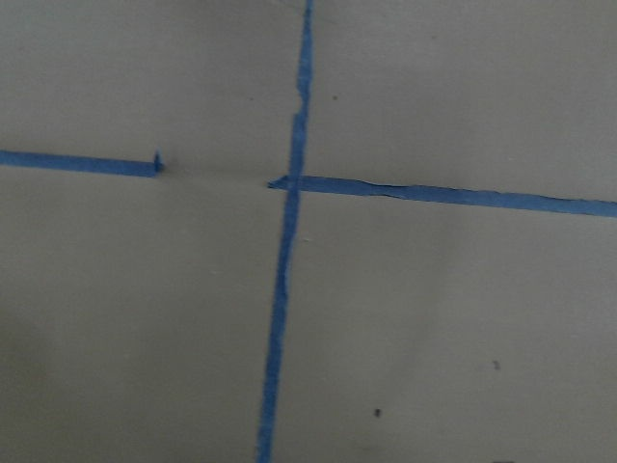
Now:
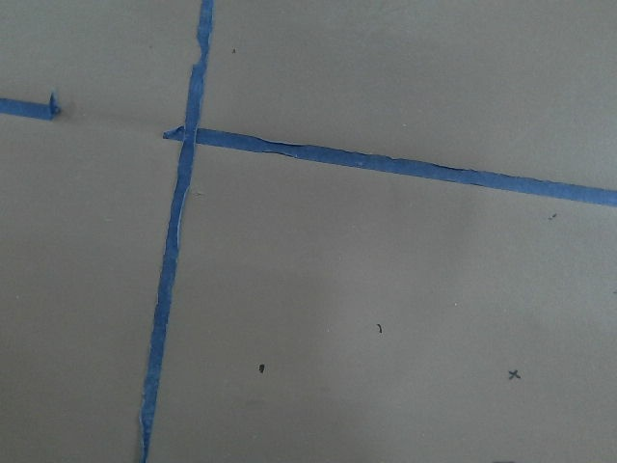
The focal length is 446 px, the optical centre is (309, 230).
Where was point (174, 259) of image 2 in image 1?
[285, 308]
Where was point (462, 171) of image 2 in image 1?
[571, 202]
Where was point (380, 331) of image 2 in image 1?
[496, 368]
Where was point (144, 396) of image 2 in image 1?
[261, 448]
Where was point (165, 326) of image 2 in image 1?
[279, 376]
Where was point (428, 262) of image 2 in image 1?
[543, 296]
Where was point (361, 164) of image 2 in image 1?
[468, 201]
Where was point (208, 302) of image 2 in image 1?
[321, 349]
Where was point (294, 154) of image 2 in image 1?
[400, 196]
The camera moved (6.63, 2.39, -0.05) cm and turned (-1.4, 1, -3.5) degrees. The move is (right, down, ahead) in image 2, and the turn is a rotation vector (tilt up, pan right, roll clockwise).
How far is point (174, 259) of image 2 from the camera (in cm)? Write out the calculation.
Same point in image 1: (285, 308)
Lens distortion: small
Corrected for the turn = (285, 308) rotated by (1.4, -1, 3.5) degrees = (273, 295)
Parallax in x = 273 - 174 = 99 px
Pixels from centre = 273 - 309 = -36 px
Depth = (focal length * move right - pixels from centre * move ahead) / parallax = (446 * 6.63 - (-36) * (-0.05)) / 99 = (2956.98 - 1.8) / 99 = 2955.18 / 99 = 29.9 cm
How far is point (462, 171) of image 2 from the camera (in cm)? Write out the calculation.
Same point in image 1: (571, 202)
Lens distortion: small
Corrected for the turn = (571, 202) rotated by (1.4, -1, 3.5) degrees = (563, 207)
Parallax in x = 563 - 462 = 101 px
Pixels from centre = 563 - 309 = 254 px
Depth = (focal length * move right - pixels from centre * move ahead) / parallax = (446 * 6.63 - 254 * (-0.05)) / 101 = (2956.98 - (-12.7)) / 101 = 2969.68 / 101 = 29.4 cm
